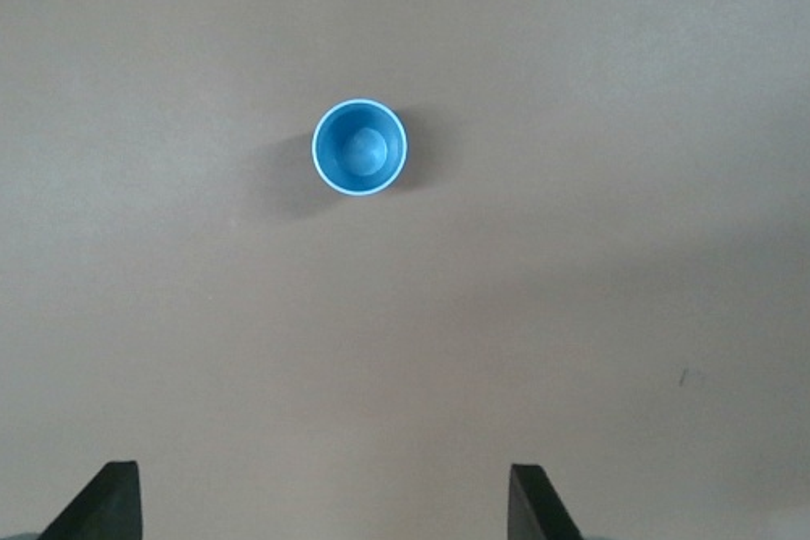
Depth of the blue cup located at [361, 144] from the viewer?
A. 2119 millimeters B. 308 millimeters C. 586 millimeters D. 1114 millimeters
C

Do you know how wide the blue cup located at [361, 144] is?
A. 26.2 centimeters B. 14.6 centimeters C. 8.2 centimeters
C

